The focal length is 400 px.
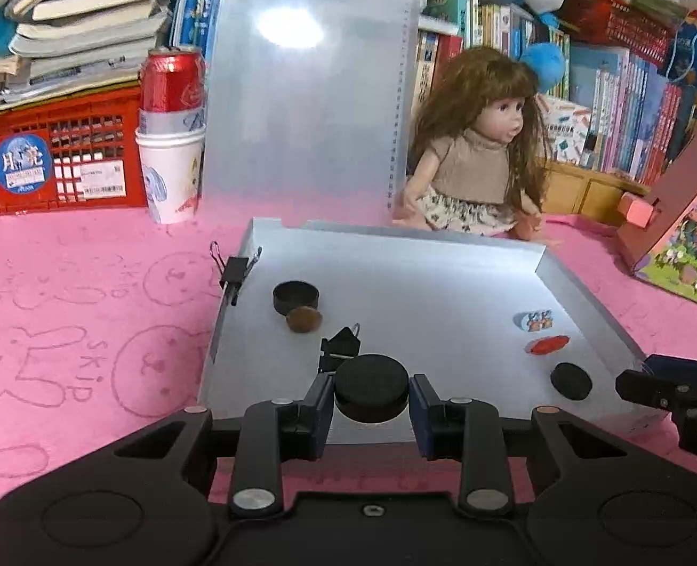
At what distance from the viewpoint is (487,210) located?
46.3cm

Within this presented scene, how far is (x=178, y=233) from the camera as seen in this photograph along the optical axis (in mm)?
378

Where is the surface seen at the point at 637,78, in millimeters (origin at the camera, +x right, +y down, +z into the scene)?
(498, -365, 491)

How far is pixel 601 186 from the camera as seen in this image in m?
0.546

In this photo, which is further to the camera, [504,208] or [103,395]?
[504,208]

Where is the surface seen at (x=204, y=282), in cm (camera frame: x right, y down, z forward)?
(-11.8, 0.0, 31.2)

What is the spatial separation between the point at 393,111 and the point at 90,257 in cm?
34.9

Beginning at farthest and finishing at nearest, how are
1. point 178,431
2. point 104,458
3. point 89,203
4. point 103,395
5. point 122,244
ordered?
point 89,203
point 122,244
point 103,395
point 178,431
point 104,458

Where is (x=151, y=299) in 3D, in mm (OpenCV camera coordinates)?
(-153, 12, 283)

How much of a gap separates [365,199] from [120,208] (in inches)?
11.48

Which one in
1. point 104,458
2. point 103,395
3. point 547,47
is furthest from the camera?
point 547,47

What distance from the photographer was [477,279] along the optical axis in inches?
14.23

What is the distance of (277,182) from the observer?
1.352 feet

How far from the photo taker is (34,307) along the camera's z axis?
0.816ft

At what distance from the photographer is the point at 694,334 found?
33.9 cm

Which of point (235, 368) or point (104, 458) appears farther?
point (235, 368)

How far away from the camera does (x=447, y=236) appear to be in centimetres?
37.3

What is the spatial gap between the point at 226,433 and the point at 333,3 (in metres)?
0.441

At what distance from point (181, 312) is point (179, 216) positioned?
0.531 feet

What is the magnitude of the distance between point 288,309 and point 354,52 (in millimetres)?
297

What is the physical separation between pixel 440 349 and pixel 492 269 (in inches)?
5.80

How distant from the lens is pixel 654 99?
0.514 metres
